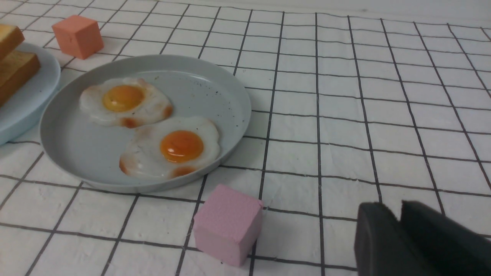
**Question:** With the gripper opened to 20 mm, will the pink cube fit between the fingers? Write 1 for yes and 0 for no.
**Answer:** 0

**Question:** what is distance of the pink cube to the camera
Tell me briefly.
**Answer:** Estimated at 219 mm.

